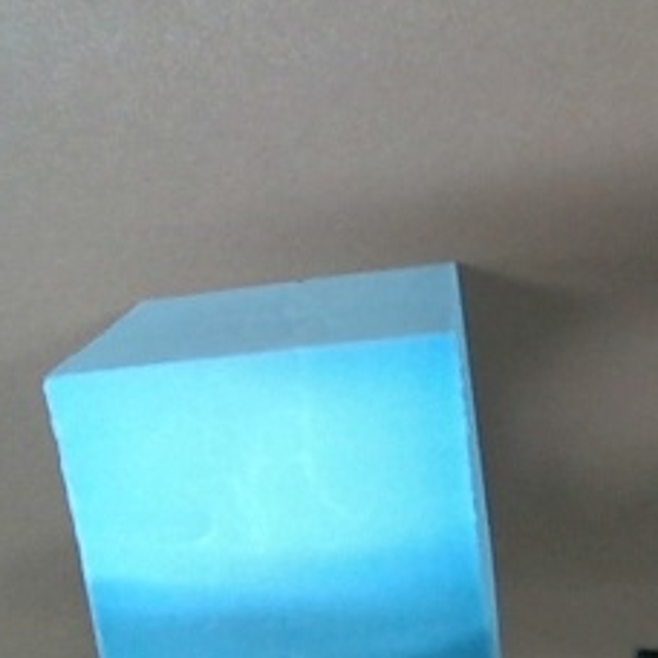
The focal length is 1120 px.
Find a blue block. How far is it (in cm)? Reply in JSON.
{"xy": [269, 445], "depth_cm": 14.9}
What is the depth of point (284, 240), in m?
0.215
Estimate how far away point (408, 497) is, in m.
0.149
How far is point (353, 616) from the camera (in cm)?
15.2
